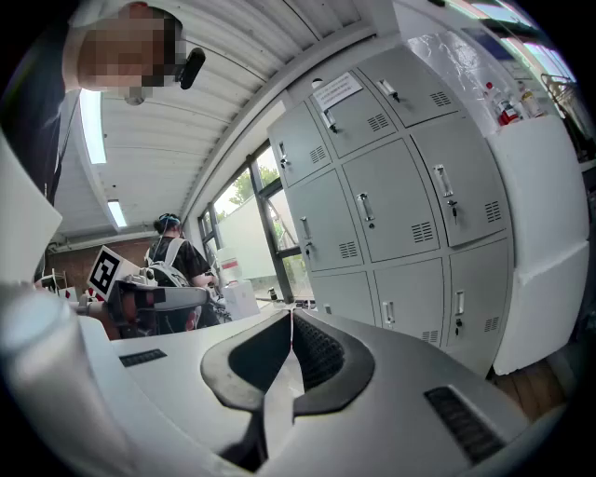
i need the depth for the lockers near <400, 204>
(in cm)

It's roughly 42.9 cm from the lens.

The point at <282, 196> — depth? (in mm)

Around 1718 mm.

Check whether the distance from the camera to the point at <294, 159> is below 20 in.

no

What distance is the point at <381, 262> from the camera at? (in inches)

19.6 in or so.

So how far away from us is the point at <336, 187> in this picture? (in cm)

Around 56.4 cm.

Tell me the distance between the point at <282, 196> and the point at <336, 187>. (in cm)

It's about 124.4 cm.

